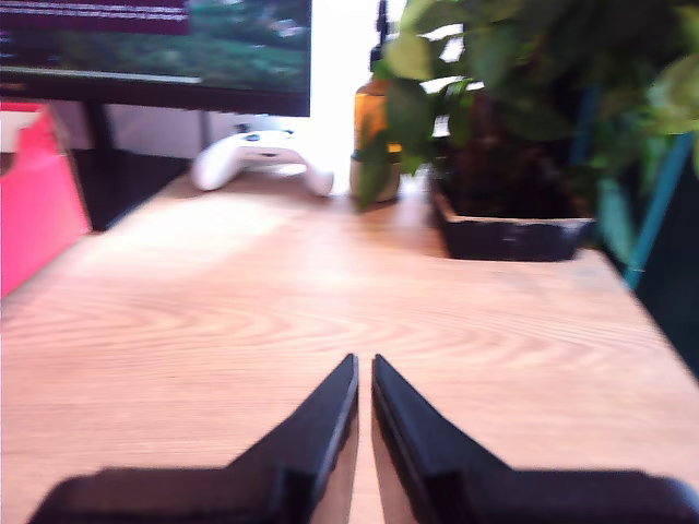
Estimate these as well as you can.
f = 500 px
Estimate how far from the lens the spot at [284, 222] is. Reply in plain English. 19 inches.
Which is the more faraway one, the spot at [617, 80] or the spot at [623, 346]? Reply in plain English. It would be the spot at [617, 80].
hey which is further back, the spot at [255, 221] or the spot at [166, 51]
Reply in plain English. The farther one is the spot at [255, 221].
